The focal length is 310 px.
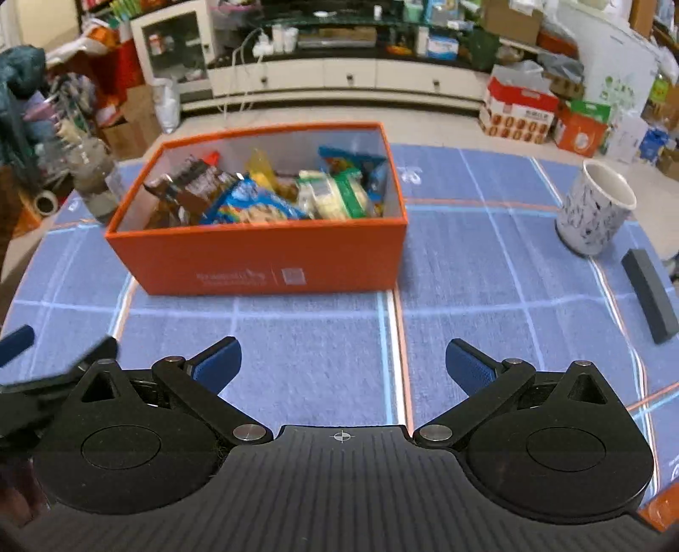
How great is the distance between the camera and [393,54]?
122.0cm

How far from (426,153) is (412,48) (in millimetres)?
1150

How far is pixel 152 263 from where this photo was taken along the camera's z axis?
10.87 inches

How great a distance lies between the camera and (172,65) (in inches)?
52.07

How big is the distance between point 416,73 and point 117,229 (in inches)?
55.98

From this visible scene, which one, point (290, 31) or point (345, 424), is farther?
point (290, 31)

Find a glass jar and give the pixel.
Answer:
(96,183)

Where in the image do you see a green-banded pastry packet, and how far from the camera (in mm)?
(335, 195), 283 mm

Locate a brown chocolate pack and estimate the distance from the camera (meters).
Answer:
(191,187), 0.265 meters

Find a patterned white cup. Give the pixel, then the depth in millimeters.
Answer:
(594,208), 302 millimeters

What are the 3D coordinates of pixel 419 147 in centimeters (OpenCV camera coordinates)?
(12.3, -20.0, 50.2)

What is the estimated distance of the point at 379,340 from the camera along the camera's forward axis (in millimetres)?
299

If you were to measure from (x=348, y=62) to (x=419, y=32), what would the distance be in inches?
14.55

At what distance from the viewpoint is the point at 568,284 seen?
0.336 meters

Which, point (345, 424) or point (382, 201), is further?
point (382, 201)

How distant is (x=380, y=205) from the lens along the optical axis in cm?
34.9

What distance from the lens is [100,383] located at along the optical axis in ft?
0.217

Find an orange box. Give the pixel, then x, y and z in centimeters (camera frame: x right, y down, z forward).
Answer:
(263, 259), at (-7.4, -0.5, 27.7)

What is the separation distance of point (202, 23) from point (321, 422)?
5.695 ft

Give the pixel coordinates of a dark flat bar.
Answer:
(647, 295)

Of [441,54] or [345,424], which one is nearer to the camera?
[345,424]

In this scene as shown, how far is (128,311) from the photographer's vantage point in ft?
1.022

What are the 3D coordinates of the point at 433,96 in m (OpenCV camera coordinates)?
(0.422, -0.821, 1.340)
